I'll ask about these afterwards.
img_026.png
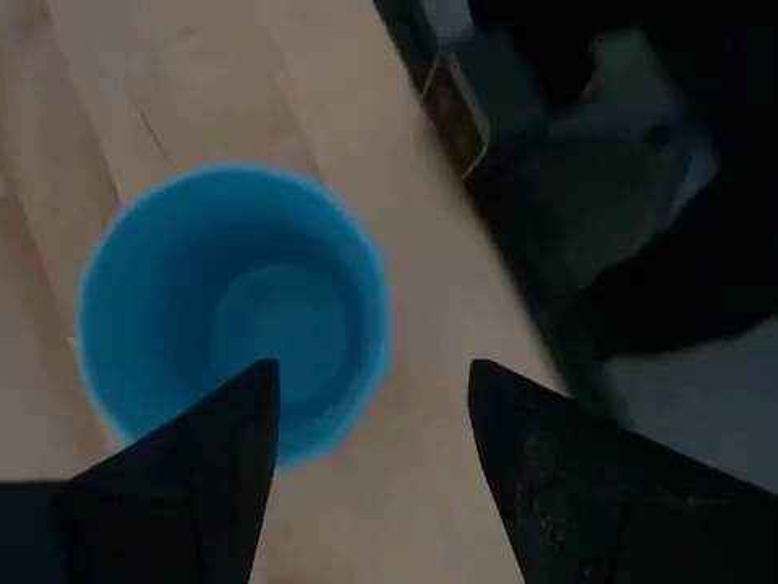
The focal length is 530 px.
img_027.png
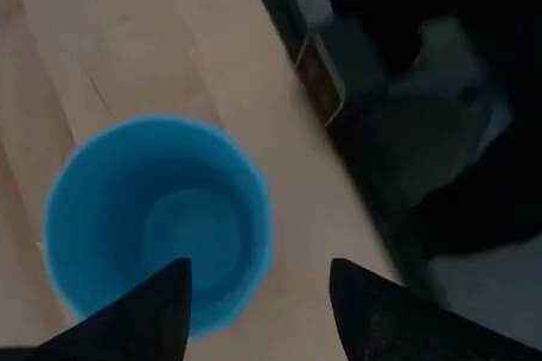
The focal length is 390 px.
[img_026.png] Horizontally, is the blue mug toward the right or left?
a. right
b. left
b. left
